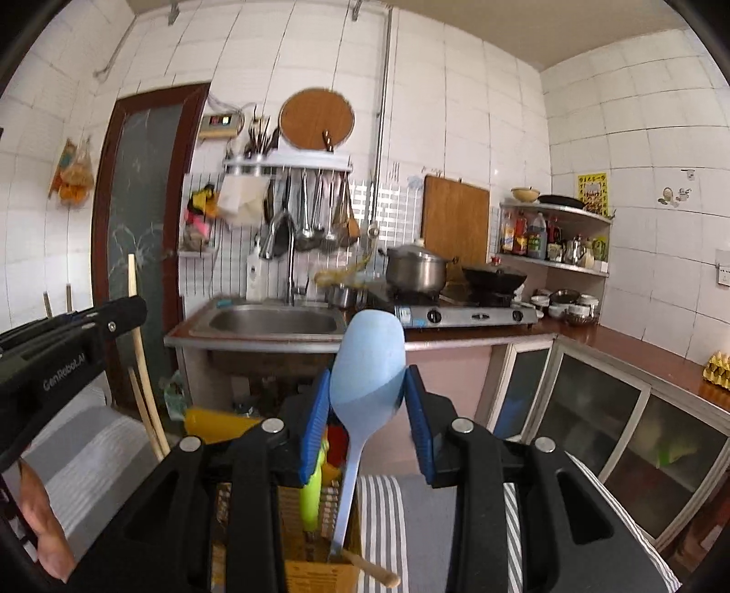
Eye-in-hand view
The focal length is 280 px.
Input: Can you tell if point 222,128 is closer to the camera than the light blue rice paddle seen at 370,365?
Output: Nope.
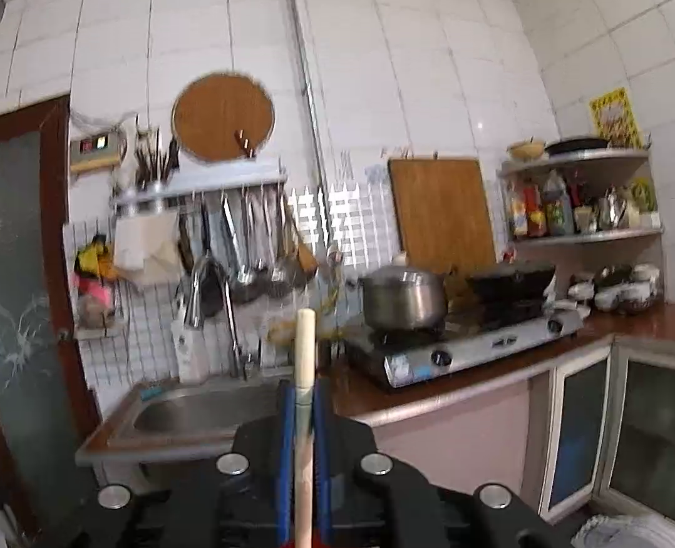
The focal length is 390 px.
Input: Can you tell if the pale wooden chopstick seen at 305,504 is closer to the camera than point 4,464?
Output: Yep.
